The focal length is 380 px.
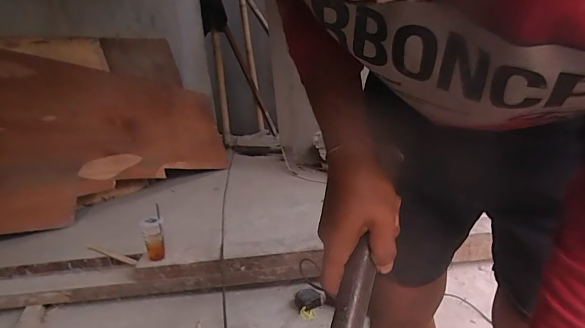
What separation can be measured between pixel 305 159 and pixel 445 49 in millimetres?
2641

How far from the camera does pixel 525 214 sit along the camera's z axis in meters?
0.467

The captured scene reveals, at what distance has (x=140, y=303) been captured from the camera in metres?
1.372

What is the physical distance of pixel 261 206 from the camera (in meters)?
2.319

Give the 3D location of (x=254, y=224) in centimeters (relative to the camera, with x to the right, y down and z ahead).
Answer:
(-20.9, 33.7, 213.4)

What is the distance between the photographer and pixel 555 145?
44.6 centimetres

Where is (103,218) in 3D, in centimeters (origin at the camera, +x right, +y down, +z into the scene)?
(-109.5, 31.6, 221.9)

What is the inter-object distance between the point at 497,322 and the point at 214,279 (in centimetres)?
96.1

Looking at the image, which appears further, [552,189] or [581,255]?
[552,189]

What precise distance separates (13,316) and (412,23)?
1741 mm

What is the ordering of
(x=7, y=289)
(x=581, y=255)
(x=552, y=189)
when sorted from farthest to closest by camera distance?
(x=7, y=289) → (x=552, y=189) → (x=581, y=255)

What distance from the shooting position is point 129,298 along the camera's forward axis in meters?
1.386

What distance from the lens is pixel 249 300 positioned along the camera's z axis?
4.296 ft

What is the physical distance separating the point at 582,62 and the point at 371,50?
127mm

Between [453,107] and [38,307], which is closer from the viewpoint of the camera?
[453,107]

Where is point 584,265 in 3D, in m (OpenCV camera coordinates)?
(0.206, 0.072, 0.271)

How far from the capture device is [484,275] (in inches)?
53.80

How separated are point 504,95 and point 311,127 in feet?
9.030

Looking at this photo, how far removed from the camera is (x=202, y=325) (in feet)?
4.013

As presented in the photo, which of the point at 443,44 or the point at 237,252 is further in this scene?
the point at 237,252

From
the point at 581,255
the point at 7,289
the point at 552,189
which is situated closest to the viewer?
the point at 581,255

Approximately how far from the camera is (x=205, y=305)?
1309mm

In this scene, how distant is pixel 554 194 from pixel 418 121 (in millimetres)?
187
